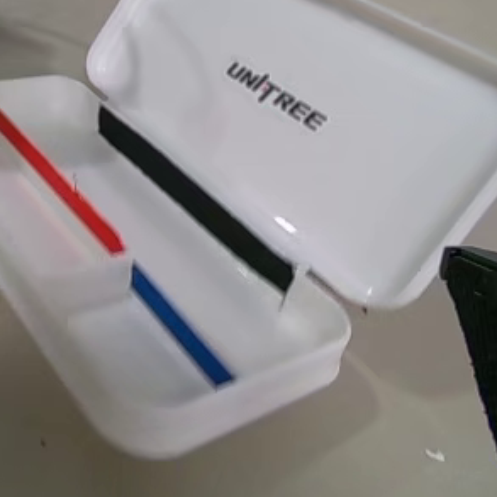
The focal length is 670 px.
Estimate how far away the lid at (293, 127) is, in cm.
24.3
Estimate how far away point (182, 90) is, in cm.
29.2
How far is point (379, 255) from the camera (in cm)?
22.4
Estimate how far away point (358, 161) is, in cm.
23.7
